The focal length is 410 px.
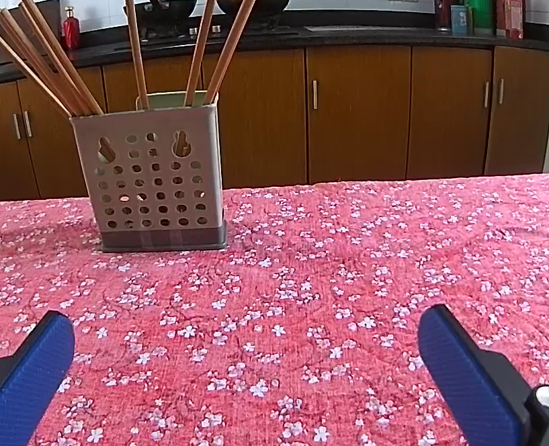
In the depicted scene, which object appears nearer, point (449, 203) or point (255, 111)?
point (449, 203)

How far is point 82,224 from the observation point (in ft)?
1.485

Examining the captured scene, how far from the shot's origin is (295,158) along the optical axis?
162.8 cm

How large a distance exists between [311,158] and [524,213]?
47.95 inches

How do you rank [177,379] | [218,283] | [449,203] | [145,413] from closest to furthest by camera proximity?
1. [145,413]
2. [177,379]
3. [218,283]
4. [449,203]

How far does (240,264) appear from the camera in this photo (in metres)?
0.384

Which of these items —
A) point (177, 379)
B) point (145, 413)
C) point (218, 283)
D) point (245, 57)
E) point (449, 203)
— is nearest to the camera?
point (145, 413)

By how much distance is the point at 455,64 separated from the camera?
4.860ft

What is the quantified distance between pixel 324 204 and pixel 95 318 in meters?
0.294

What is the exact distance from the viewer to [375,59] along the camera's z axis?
146.3 cm

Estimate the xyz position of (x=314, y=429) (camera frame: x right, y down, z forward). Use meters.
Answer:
(0.025, 0.122, 0.224)

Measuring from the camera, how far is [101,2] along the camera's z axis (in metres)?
1.764

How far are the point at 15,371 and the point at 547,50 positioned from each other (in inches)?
80.86

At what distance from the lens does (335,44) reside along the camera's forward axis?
4.690ft

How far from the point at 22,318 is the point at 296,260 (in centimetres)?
25.6

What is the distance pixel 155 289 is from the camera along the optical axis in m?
0.348

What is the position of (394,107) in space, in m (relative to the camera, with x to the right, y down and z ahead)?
(0.483, -0.450, 1.557)

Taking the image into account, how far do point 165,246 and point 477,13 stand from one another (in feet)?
6.563

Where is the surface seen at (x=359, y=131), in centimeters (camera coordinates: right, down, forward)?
(33.8, -35.6, 159.4)

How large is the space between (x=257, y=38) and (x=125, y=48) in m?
0.565

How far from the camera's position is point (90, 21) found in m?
1.803

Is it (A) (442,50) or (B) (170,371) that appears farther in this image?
(A) (442,50)

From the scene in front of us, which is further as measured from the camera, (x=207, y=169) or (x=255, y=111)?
(x=255, y=111)
